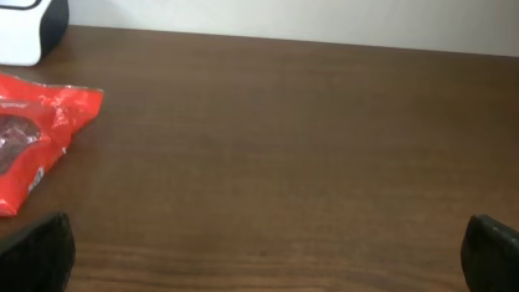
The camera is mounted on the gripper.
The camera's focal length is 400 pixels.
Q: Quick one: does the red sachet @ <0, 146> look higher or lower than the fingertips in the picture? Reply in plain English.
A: The red sachet @ <0, 146> is higher in the picture.
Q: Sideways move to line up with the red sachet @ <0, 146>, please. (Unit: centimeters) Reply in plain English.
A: About 20.9 cm left.
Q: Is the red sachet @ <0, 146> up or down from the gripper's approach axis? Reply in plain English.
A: Move down.
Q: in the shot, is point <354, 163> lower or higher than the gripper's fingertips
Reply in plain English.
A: In the shot, point <354, 163> appears higher than the gripper's fingertips.
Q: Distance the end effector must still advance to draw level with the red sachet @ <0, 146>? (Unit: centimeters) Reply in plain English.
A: Still 19.2 cm.
